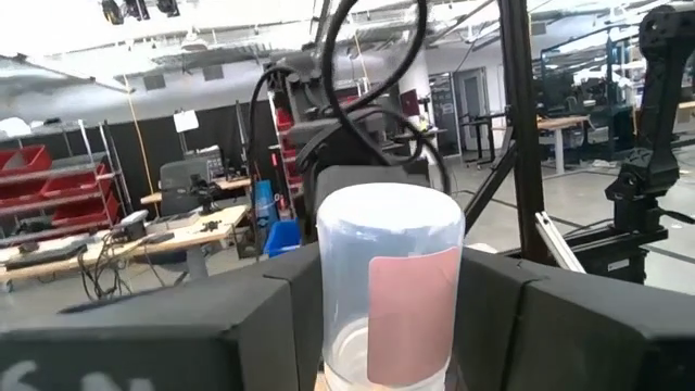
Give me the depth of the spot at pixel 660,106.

0.62 m.

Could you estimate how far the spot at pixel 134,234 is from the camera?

1.79 m.

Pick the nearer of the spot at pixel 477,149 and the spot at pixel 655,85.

The spot at pixel 655,85.

